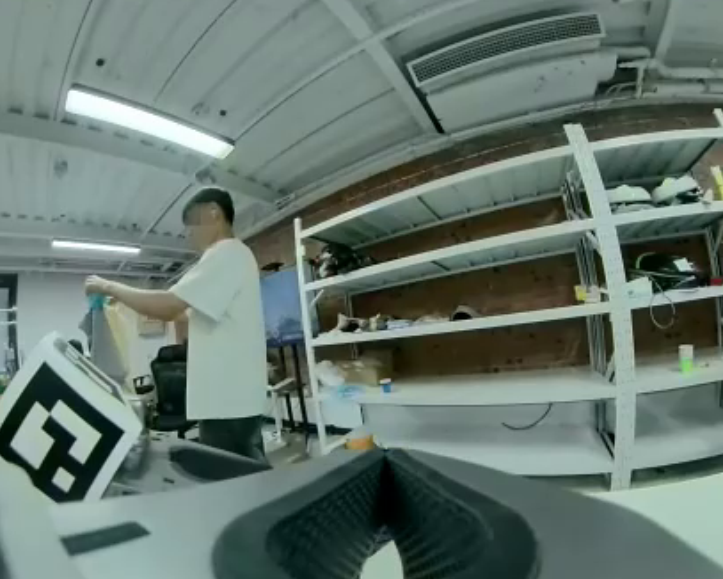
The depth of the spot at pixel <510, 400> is 115 cm.
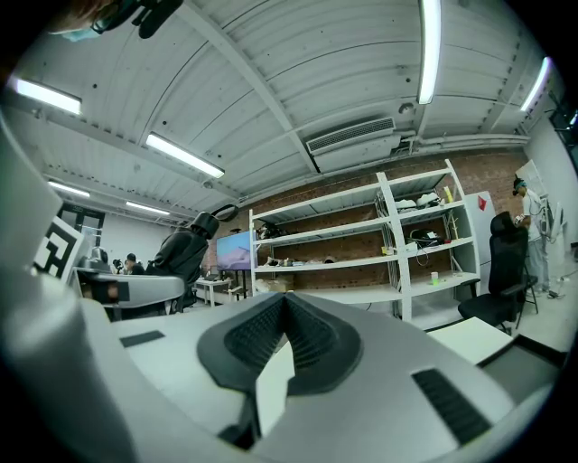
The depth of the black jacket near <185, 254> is 15 cm.
